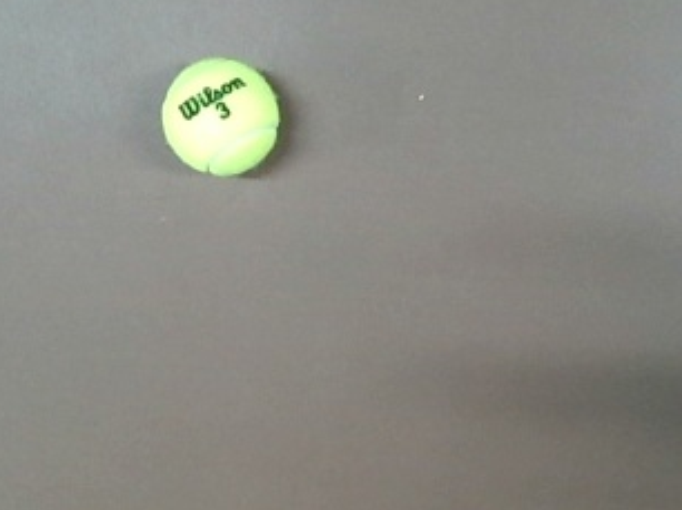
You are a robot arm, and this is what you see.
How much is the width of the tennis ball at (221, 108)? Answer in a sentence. Measured across, the tennis ball at (221, 108) comes to 6.7 centimeters.
